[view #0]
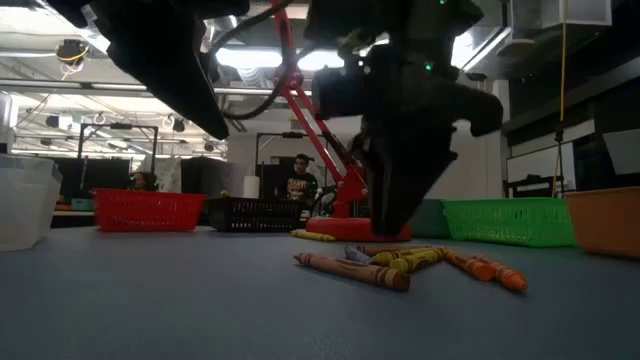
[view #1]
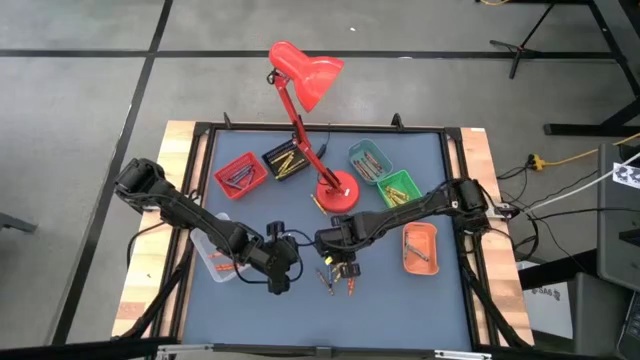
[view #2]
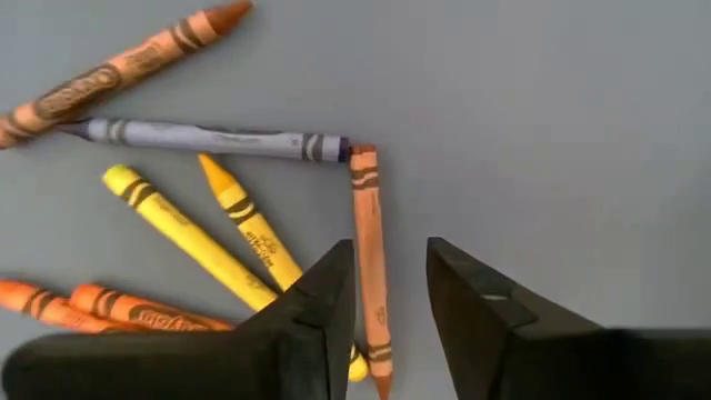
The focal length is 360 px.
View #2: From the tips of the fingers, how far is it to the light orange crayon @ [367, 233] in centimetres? about 1.1 centimeters
